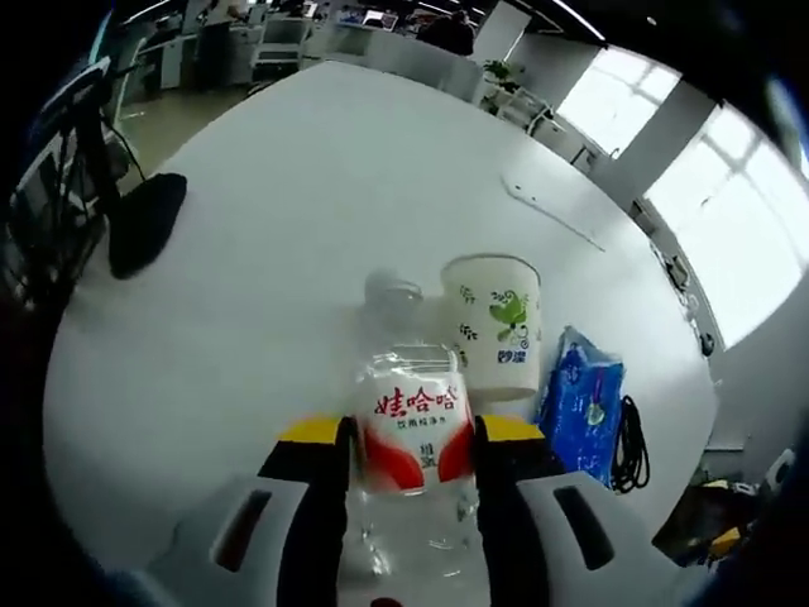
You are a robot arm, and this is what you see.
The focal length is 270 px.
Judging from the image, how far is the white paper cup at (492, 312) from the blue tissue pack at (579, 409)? About 12 cm.
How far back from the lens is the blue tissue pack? About 17 cm.
